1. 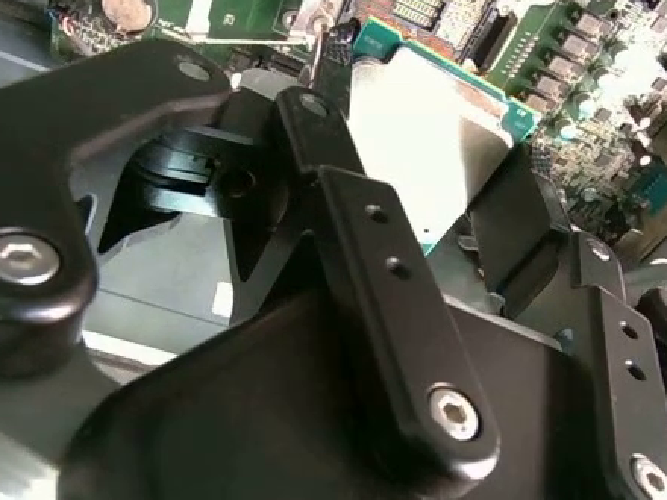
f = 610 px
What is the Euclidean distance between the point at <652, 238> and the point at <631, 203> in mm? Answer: 21 millimetres.
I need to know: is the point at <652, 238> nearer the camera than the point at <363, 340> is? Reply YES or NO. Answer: NO.
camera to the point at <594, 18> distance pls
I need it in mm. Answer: 240 millimetres.
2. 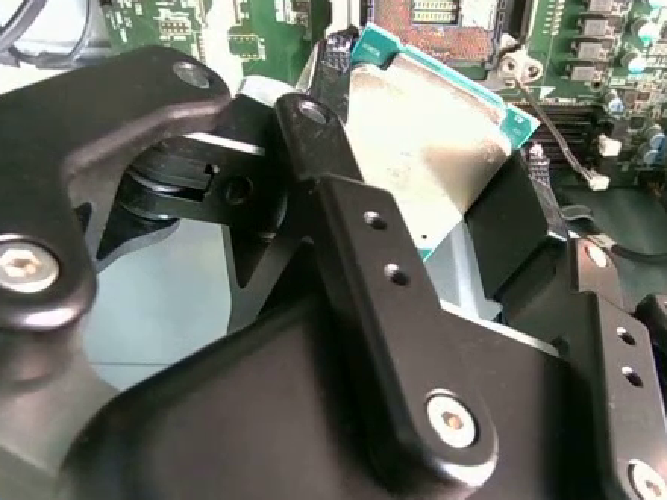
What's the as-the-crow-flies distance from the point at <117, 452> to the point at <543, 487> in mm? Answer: 44 millimetres.
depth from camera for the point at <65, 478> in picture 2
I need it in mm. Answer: 53 millimetres.
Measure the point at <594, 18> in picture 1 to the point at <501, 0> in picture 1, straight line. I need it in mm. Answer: 39 millimetres.
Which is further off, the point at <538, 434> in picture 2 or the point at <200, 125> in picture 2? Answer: The point at <200, 125> in picture 2.
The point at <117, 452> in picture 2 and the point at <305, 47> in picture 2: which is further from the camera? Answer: The point at <305, 47> in picture 2.
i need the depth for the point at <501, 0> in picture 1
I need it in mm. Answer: 240 millimetres.
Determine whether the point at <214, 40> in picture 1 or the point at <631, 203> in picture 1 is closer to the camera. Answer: The point at <214, 40> in picture 1.
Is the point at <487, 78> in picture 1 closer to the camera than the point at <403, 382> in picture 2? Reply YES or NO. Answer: NO.
